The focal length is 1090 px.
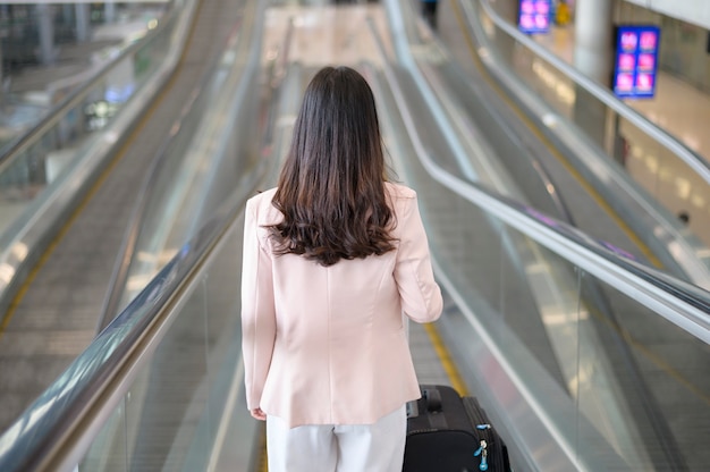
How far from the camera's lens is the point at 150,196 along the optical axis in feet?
29.6

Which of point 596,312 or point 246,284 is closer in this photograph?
point 246,284

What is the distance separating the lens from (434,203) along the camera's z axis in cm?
895

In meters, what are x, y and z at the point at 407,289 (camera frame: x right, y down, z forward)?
(0.13, 0.13, 2.63)

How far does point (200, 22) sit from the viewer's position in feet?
60.4

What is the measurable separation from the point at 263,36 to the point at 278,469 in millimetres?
15750

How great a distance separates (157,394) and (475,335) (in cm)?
302

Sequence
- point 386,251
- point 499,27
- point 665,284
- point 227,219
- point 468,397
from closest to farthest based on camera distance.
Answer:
1. point 386,251
2. point 665,284
3. point 468,397
4. point 227,219
5. point 499,27

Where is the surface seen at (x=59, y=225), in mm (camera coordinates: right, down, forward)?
(-2596, -95, 9570)

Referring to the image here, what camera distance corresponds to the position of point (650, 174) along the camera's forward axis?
8.83 metres

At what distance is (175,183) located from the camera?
10.4 m

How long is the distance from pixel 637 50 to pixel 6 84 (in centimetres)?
1113

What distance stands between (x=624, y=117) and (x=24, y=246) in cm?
497

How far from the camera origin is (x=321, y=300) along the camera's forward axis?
103 inches

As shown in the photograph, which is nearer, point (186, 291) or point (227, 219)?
point (186, 291)

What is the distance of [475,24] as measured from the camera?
637 inches

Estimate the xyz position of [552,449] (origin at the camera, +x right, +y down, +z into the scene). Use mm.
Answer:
(790, 853, 4348)

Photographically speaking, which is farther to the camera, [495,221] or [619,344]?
[495,221]

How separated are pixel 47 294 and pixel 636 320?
5733 millimetres

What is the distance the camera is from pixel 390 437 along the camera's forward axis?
2744mm

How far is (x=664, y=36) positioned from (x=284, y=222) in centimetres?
2094

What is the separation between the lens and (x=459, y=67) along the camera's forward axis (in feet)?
44.9

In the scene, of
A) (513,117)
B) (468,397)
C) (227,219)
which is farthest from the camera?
(513,117)
